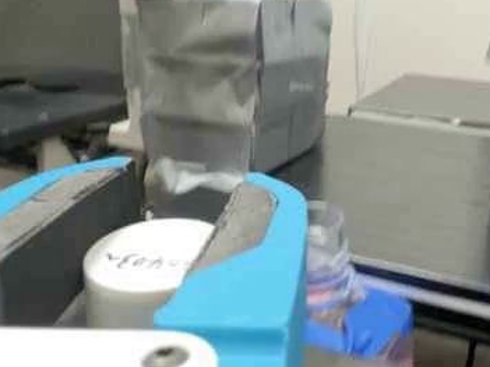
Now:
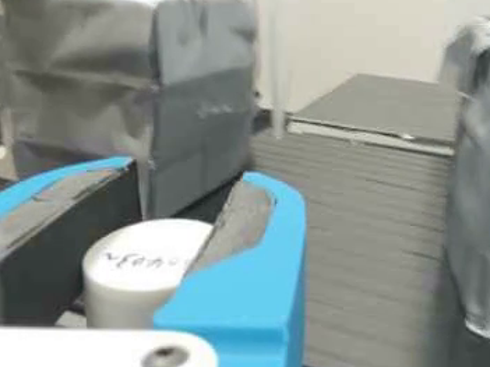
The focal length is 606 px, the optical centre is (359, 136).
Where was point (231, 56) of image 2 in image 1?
[312, 44]
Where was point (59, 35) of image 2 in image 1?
[182, 26]
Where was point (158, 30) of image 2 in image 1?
[261, 19]
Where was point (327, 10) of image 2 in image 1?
[374, 19]
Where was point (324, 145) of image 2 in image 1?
[384, 127]
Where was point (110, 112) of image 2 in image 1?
[222, 86]
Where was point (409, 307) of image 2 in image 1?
[467, 236]
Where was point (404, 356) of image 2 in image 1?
[465, 264]
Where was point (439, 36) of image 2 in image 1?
[481, 41]
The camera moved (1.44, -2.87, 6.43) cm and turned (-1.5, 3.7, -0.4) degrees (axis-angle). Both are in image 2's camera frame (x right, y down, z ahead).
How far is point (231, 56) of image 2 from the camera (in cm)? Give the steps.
Same point in image 1: (312, 44)
Lens distortion: small
Without the rotation = (312, 44) rotated by (1.5, -3.7, 0.4) degrees = (273, 27)
Shift in x = 273 - 231 = 42 px
Pixels from centre = 273 - 359 = -86 px
Depth = (focal length * move right - pixels from centre * move ahead) / shift = (606 * 1.44 - (-86) * 6.43) / 42 = (872.64 - (-552.98)) / 42 = 1425.62 / 42 = 33.9 cm
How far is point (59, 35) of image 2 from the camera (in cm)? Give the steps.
Same point in image 1: (182, 26)
Lens distortion: small
Without the rotation = (182, 26) rotated by (1.5, -3.7, 0.4) degrees = (138, 6)
Shift in x = 138 - 59 = 79 px
Pixels from centre = 138 - 359 = -221 px
Depth = (focal length * move right - pixels from centre * move ahead) / shift = (606 * 1.44 - (-221) * 6.43) / 79 = (872.64 - (-1421.03)) / 79 = 2293.67 / 79 = 29.0 cm
